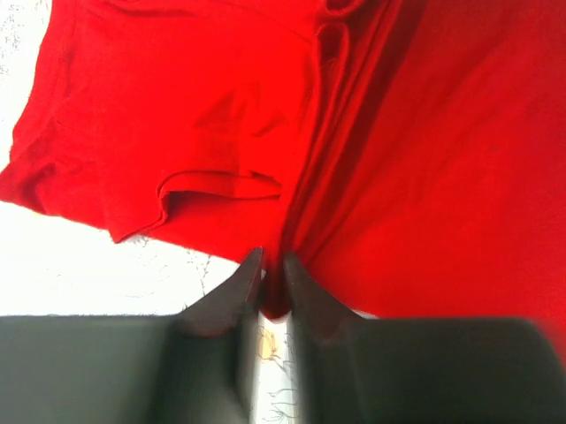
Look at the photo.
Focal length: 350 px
Distance of pixel (412, 287) from the lens?
1: 28.0 centimeters
2: 16.2 centimeters
3: 48.5 centimeters
2
In the actual world, pixel (412, 287) is how far from pixel (289, 366)?
1: 8.0 centimeters
2: 4.8 centimeters
1
Is pixel (338, 94) in excess of 40 centimeters from the lens?
1: Yes
2: No
2
is pixel (412, 146) behind pixel (108, 275) depth-wise
1: Yes
2: No
2
What depth does the camera see pixel (504, 283) at?
1: 15.0 centimeters
2: 31.6 centimeters
3: 7.2 centimeters
4: 66.5 centimeters
1
Is pixel (483, 266) nearer the camera than pixel (289, 366), or is it the reverse?
1: pixel (483, 266)
2: pixel (289, 366)
1
